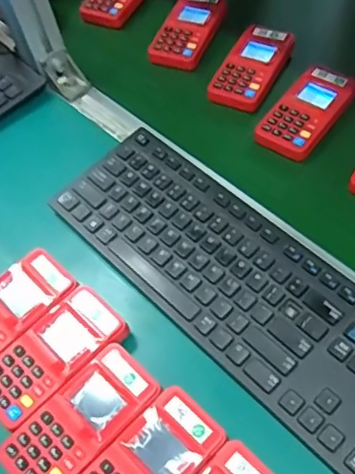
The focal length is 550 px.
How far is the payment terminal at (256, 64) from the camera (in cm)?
64.0
